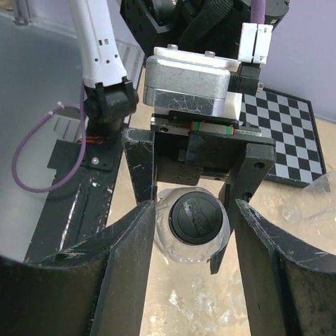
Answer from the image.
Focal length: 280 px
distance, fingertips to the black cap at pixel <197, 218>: 7 millimeters
